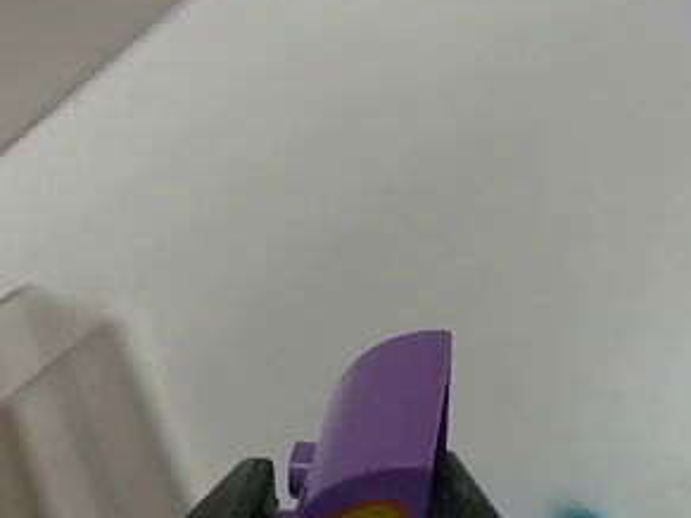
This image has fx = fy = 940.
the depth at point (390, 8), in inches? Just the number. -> 17.6
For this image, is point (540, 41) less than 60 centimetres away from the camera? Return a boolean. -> True
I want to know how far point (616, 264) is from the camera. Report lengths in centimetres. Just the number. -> 36.4
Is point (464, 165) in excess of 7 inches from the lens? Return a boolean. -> True
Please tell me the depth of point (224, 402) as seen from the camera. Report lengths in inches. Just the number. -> 16.7
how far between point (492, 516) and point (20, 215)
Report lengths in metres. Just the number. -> 0.452
